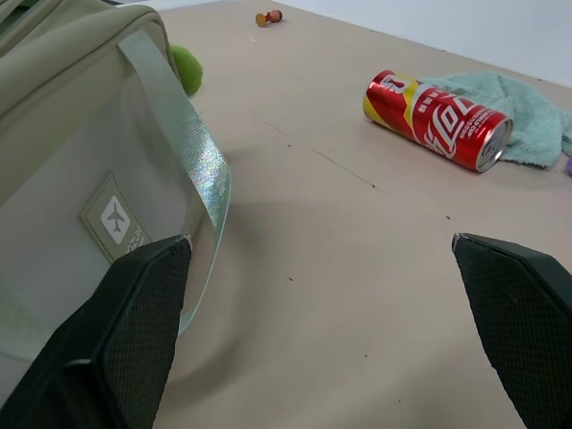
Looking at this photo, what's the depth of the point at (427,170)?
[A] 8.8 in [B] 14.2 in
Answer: B
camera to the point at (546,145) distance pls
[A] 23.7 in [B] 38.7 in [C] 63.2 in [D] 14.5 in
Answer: D
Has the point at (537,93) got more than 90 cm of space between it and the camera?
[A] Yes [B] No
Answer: B
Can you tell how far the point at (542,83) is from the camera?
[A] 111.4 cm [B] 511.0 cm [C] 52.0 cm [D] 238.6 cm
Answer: C
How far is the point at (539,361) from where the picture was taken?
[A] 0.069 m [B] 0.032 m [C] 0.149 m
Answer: A
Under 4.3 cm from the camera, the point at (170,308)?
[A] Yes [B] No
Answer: B
